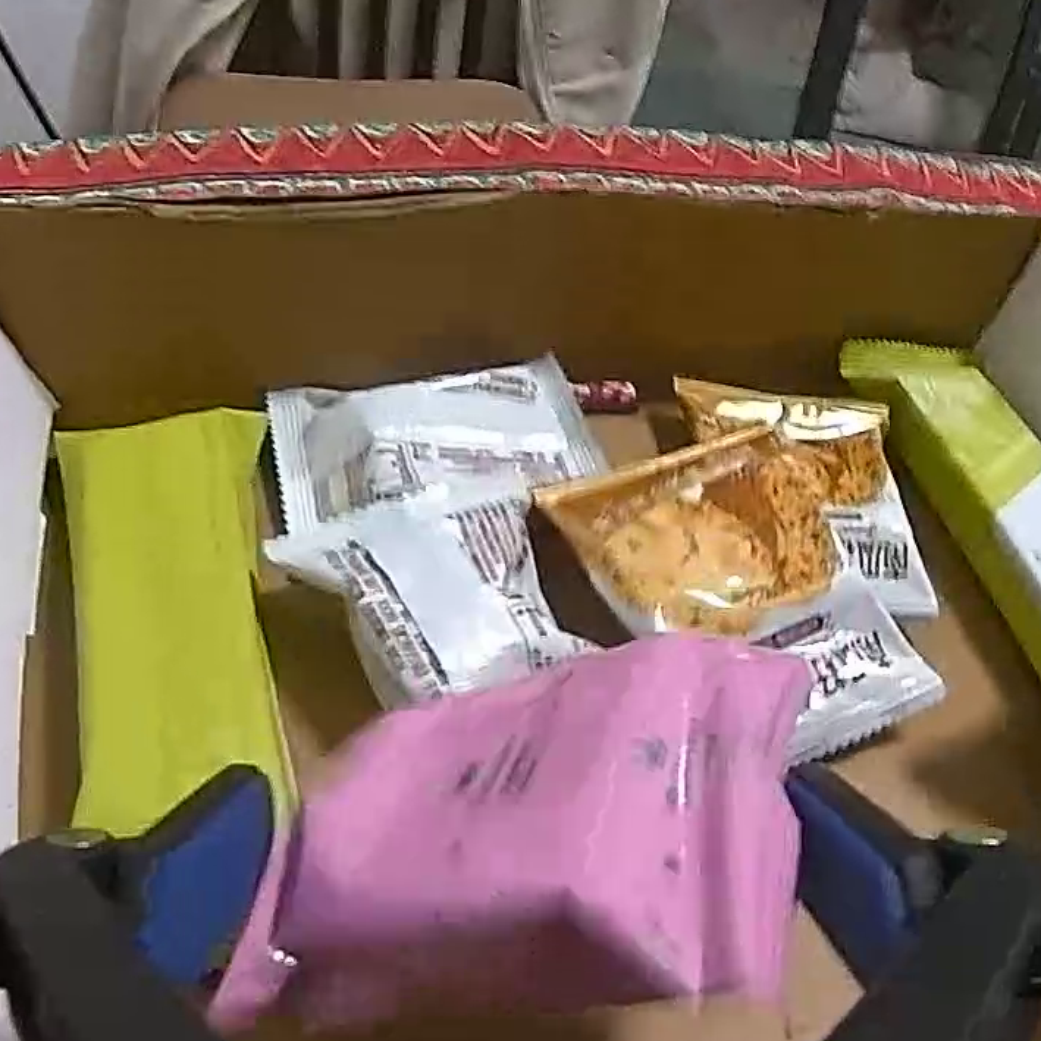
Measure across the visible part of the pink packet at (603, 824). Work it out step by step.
Physical size ≈ 6.3 cm
Edge pixels: (291, 844), (794, 812)
Size in the image = √((794 − 291)² + (844 − 812)²) = 504 px
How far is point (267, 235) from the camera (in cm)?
25.6
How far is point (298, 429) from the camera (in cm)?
27.4
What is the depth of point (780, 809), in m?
0.130
